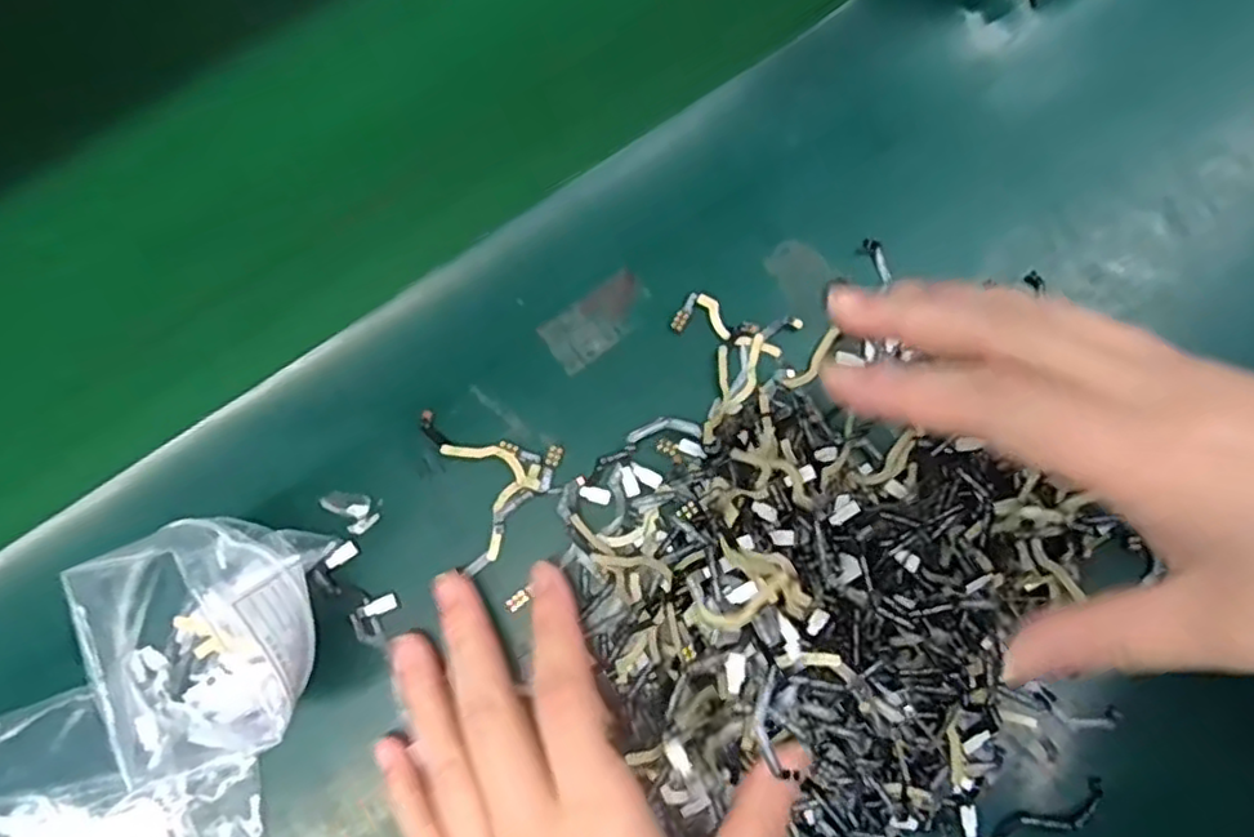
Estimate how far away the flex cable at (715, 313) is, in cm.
30.8
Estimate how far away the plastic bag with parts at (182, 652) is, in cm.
25.2
